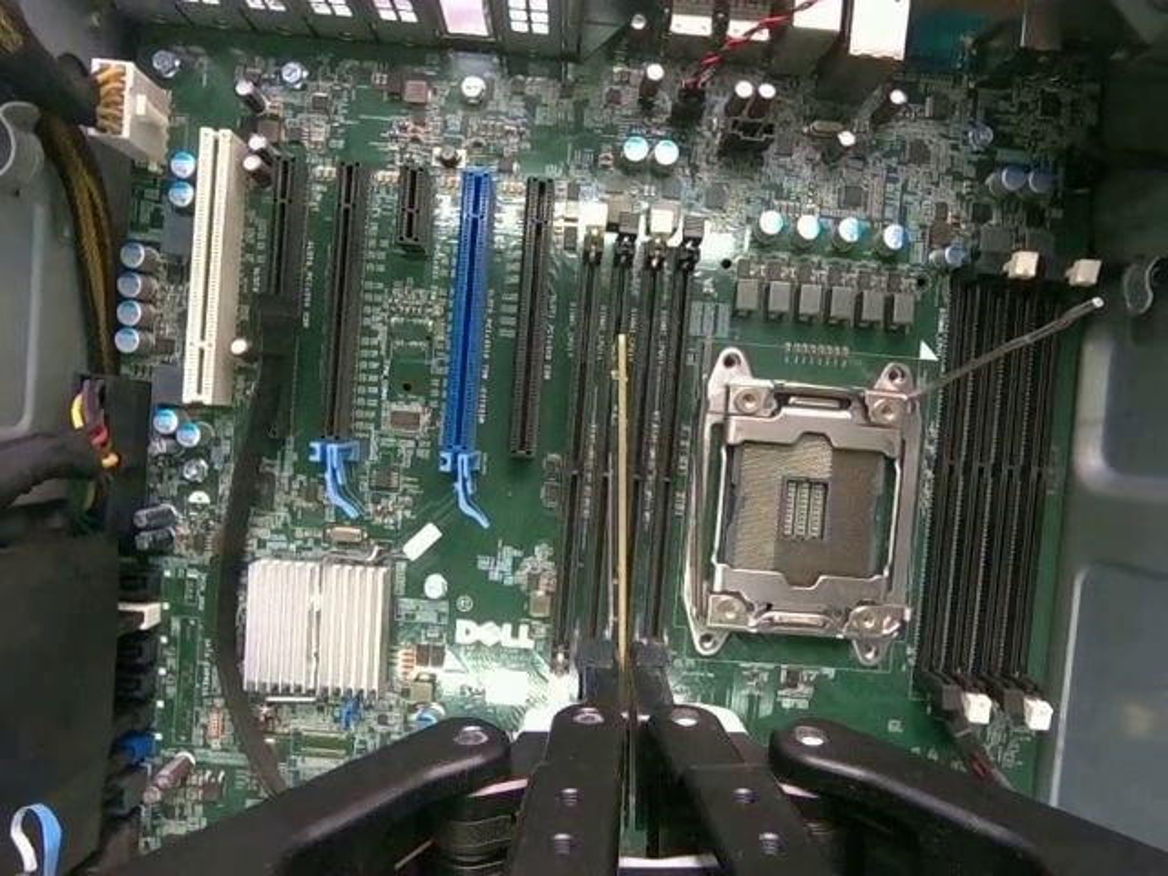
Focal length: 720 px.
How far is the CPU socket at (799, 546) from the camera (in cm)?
23.9
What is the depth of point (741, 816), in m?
0.081
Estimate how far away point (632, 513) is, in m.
0.239
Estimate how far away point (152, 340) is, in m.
0.235
